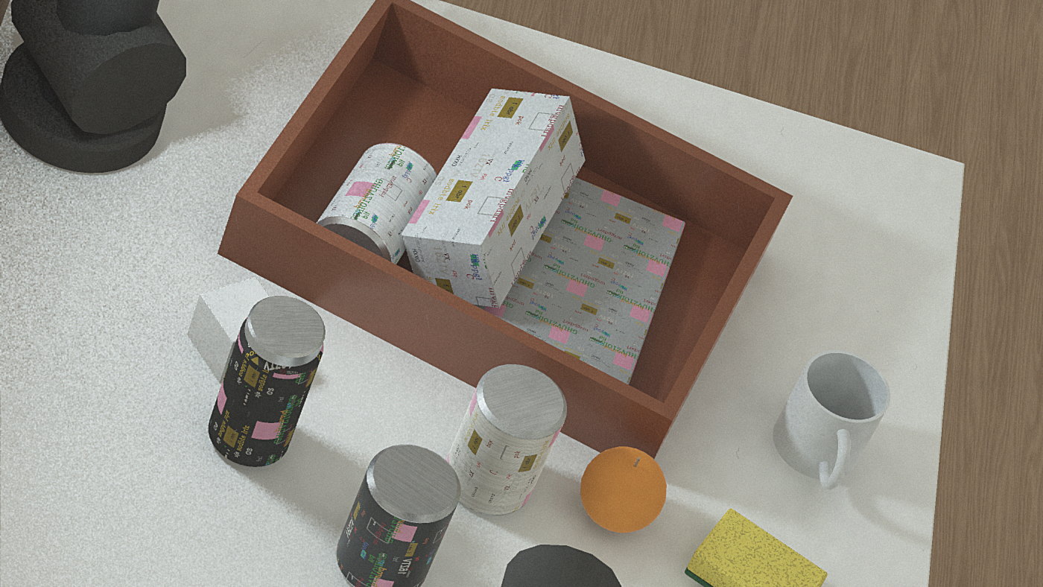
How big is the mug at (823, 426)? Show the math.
True size: about 10.9 cm
Edges: (798, 471), (863, 357)
Size in pixels = sqrt((863 - 798)^2 + (471 - 357)^2) = 131 px
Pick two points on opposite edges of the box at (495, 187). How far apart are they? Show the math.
True size: about 10.1 cm
Edges: (447, 160), (550, 219)
Size in pixels = sqrt((550 - 447)^2 + (219 - 160)^2) = 119 px
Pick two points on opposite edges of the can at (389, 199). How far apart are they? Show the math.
True size: about 6.3 cm
Edges: (347, 177), (414, 212)
Size in pixels = sqrt((414 - 347)^2 + (212 - 177)^2) = 76 px
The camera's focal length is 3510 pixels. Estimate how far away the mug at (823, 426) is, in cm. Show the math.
Distance from the camera = focal length * true size / size in pixels = 3510 * 10.9 / 131 = 292.1 cm
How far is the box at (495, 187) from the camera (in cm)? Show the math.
Distance from the camera = focal length * true size / size in pixels = 3510 * 10.1 / 119 = 297.9 cm
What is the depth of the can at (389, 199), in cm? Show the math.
Distance from the camera = focal length * true size / size in pixels = 3510 * 6.3 / 76 = 291.0 cm
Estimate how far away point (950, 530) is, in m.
3.81
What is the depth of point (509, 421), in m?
2.74
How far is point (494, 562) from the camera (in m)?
2.78
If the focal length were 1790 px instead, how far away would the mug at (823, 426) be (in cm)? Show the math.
Distance from the camera = focal length * true size / size in pixels = 1790 * 10.9 / 131 = 148.9 cm
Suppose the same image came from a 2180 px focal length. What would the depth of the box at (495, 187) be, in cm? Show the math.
Distance from the camera = focal length * true size / size in pixels = 2180 * 10.1 / 119 = 185.0 cm
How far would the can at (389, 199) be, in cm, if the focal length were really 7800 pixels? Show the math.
Distance from the camera = focal length * true size / size in pixels = 7800 * 6.3 / 76 = 646.6 cm
